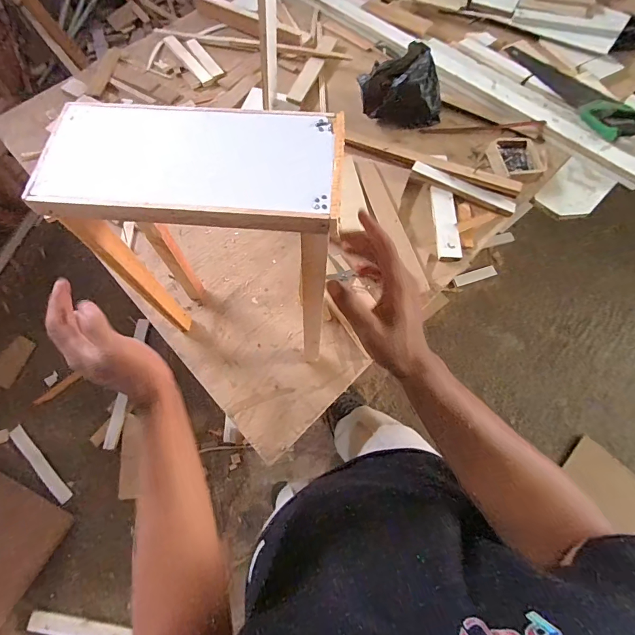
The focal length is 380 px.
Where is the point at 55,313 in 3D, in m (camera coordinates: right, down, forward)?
(-0.268, -0.006, 0.372)

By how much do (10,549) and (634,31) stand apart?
2485 millimetres

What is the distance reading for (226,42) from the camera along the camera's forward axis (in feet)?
3.597

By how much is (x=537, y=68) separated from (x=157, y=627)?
4.586ft

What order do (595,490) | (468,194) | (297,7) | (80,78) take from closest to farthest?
(468,194) → (80,78) → (297,7) → (595,490)

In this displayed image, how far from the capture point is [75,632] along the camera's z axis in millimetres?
1239

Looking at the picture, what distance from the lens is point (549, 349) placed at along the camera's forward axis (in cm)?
154.3

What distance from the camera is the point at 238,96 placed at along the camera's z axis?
3.360 feet

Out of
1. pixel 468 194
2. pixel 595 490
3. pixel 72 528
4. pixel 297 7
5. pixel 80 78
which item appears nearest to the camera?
pixel 468 194

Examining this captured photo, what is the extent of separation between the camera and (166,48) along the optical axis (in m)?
1.071

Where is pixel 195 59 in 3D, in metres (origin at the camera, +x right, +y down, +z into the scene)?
(-0.369, -0.784, 1.048)

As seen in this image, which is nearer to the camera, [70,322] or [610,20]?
[70,322]

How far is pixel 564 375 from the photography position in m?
1.527

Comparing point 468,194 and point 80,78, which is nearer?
point 468,194

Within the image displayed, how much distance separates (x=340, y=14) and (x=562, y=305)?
1348 mm

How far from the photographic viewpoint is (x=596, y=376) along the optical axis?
1.517m

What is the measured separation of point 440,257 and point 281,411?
47.0 centimetres

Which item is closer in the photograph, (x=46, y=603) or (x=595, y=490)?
(x=46, y=603)

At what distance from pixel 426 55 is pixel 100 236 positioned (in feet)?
2.935

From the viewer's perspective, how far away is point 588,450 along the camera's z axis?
1524 millimetres

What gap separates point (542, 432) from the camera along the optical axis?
55.42 inches

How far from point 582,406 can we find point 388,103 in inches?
50.51

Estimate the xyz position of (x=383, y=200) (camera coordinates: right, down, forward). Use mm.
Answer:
(149, -278, 882)
